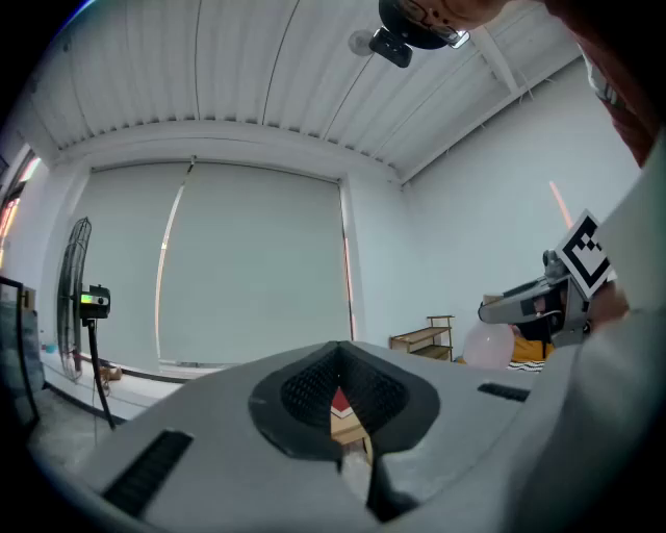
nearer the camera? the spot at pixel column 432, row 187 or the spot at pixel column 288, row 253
the spot at pixel column 288, row 253
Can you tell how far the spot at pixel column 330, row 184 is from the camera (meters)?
1.83 metres
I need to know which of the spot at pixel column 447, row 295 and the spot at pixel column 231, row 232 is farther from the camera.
the spot at pixel column 447, row 295
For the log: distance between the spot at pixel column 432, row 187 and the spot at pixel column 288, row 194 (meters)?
1.83 metres
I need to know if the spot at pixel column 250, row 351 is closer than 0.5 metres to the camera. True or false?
false
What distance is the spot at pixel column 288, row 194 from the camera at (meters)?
1.56 metres
